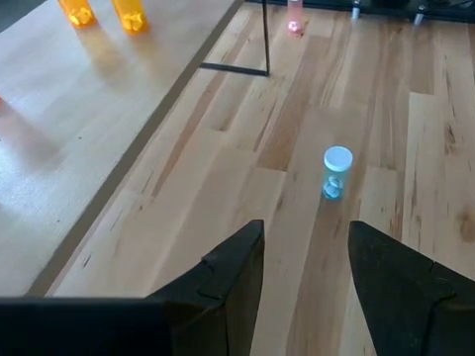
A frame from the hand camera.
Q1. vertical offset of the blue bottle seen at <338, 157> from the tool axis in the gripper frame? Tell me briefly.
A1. The gripper should go 28 mm down.

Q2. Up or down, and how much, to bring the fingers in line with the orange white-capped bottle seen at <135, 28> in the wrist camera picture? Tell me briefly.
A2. 87 mm up.

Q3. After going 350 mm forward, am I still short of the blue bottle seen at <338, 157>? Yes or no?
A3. no

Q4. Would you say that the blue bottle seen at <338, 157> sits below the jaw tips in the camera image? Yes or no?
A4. No.

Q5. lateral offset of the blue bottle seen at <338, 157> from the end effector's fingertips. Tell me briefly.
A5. Looks like 42 mm to the right.

